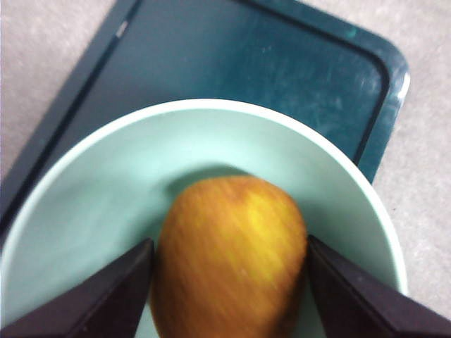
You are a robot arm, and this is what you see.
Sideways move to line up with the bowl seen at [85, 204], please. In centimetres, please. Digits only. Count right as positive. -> -5.7
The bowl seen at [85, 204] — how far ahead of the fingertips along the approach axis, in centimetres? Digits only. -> 0.5
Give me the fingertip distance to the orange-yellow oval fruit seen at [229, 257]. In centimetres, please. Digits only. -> 2.3
